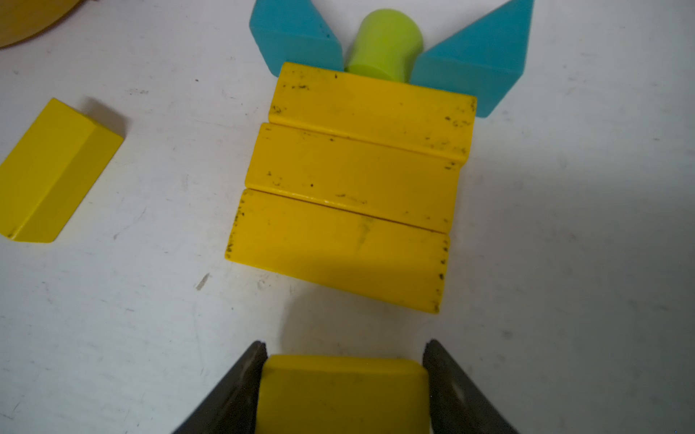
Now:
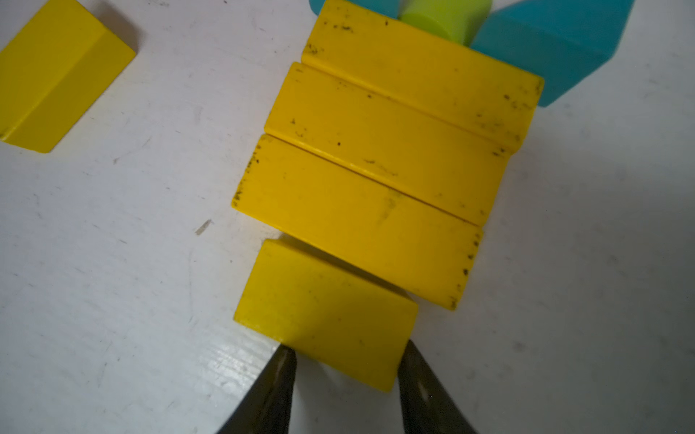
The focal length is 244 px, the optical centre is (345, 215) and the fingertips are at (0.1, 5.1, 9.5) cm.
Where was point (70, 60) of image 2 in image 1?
[67, 157]
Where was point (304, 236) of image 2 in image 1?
[294, 272]
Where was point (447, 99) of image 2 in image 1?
[398, 129]
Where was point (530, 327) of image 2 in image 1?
[512, 314]
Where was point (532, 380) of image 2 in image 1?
[525, 363]
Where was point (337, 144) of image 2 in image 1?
[311, 185]
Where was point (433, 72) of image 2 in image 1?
[382, 109]
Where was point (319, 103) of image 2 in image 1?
[289, 154]
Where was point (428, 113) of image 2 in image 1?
[383, 144]
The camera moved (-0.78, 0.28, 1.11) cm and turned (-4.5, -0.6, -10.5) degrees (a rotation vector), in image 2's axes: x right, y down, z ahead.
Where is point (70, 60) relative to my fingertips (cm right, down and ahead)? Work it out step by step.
Match in image 1: (67, 157)
Lens distortion: small, but non-square pixels can throw off triangulation
Depth by eye ≈ 10.0 cm
Right of the camera ≈ -11.3 cm
Down from the camera ≈ -5.9 cm
From the fingertips = (right, down, depth) - fingertips = (-11.3, -5.9, 10.0) - (0.1, 5.1, 9.5) = (-11.4, -11.0, 0.5) cm
Would closing now pinch that exact spot? no
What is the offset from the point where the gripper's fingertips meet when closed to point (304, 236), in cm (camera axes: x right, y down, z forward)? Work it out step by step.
Match in image 1: (294, 272)
Lens distortion: small
Corrected for the turn = (294, 272) rotated by (4.5, 0.6, 10.5) degrees = (290, 242)
Shift in x = 290 - 304 = -14 px
Pixels from centre = 290 - 345 = -55 px
Depth = (focal length · move right - pixels from centre · move ahead) / shift = (244 · (-0.78) - (-55) · 1.11) / (-14) = (-190.32 - (-61.05)) / (-14) = -129.27 / (-14) = 9.2 cm
Right of the camera = (x - centre x) · depth / focal length = (304 - 345) · 9.2 / 244 = -1.5 cm
Down from the camera = (y - centre y) · depth / focal length = (236 - 215) · 9.2 / 244 = 0.8 cm
From the fingertips = (right, down, depth) - fingertips = (-1.5, 0.8, 9.2) - (0.1, 5.1, 9.5) = (-1.6, -4.3, -0.3) cm
Would closing now pinch that exact spot? no
